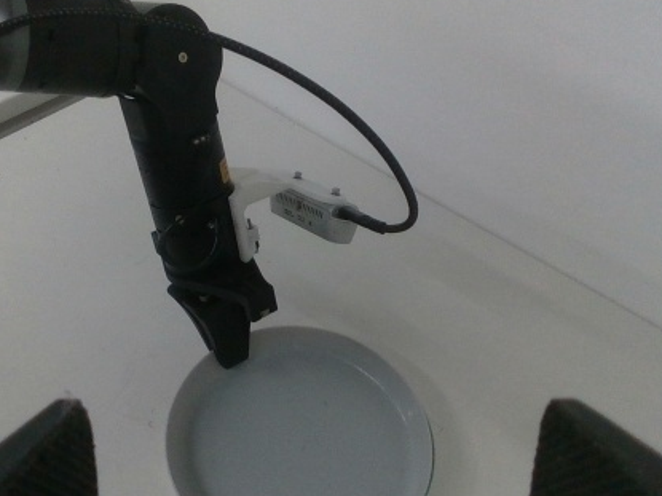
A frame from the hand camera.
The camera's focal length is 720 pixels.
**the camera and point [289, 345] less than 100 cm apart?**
Yep.

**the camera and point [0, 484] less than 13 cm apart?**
Yep.

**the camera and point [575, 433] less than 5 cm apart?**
Nope.

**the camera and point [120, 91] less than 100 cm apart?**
Yep.

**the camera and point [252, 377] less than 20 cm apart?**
Nope.

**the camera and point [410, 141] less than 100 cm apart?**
Yep.

